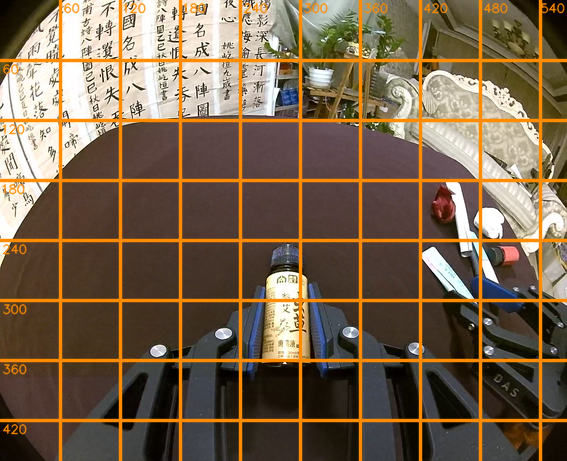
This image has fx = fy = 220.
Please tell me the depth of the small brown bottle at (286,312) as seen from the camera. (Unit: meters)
0.103
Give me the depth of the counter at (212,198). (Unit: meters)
0.176
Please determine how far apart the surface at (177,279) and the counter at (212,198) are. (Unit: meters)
0.079
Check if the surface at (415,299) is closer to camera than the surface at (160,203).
Yes
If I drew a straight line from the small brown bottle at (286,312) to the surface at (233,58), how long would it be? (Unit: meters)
1.090
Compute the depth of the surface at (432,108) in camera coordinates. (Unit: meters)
1.325
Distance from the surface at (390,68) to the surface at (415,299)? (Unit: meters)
3.537
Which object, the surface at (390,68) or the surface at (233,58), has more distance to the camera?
surface at (390,68)
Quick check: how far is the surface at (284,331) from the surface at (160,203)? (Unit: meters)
0.151
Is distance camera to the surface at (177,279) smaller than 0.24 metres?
Yes
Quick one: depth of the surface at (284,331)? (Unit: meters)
0.097
